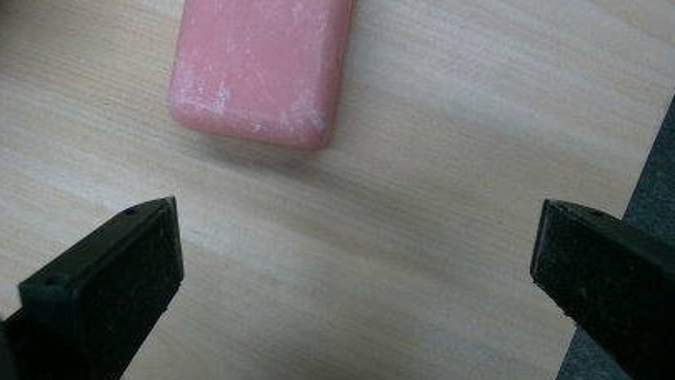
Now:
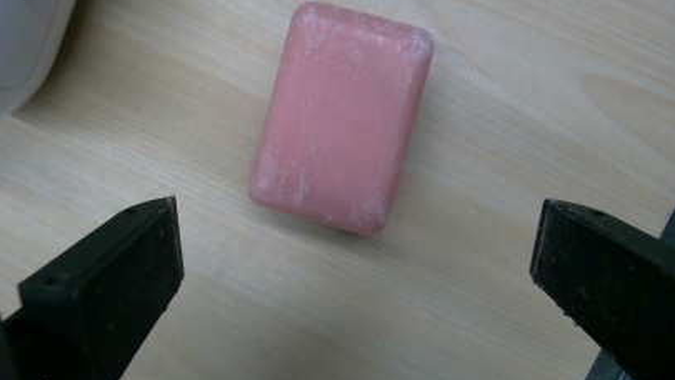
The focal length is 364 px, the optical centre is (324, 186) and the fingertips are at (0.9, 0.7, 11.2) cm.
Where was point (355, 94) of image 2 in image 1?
out of view
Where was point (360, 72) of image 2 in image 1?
out of view
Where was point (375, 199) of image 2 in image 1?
[306, 98]
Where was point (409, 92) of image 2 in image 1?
out of view
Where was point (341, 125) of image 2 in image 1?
[260, 17]
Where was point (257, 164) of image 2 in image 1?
[173, 75]
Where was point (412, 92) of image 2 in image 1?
out of view
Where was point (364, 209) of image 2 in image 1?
[294, 111]
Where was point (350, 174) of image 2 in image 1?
[275, 72]
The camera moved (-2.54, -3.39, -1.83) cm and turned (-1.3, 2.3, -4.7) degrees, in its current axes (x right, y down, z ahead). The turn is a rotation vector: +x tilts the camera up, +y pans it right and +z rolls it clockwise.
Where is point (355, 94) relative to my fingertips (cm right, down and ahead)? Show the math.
Match in image 1: out of view, so can't triangulate
Depth ≈ 12.6 cm
Right of the camera = (x − centre x) × depth ÷ focal length = (355 − 324) × 12.6 ÷ 364 = 1.1 cm
Down from the camera = (y − centre y) × depth ÷ focal length = (94 − 186) × 12.6 ÷ 364 = -3.2 cm
Offset = (right, down, depth) − fingertips = (1.1, -3.2, 12.6) − (0.9, 0.7, 11.2) = (0.2, -3.9, 1.4) cm
Would closing now pinch that exact spot? no
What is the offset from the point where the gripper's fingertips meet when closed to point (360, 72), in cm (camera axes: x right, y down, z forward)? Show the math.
Match in image 1: out of view, so can't triangulate
Depth ≈ 12.5 cm
Right of the camera = (x − centre x) × depth ÷ focal length = (360 − 324) × 12.5 ÷ 364 = 1.2 cm
Down from the camera = (y − centre y) × depth ÷ focal length = (72 − 186) × 12.5 ÷ 364 = -3.9 cm
Offset = (right, down, depth) − fingertips = (1.2, -3.9, 12.5) − (0.9, 0.7, 11.2) = (0.3, -4.6, 1.3) cm
Would closing now pinch that exact spot? no
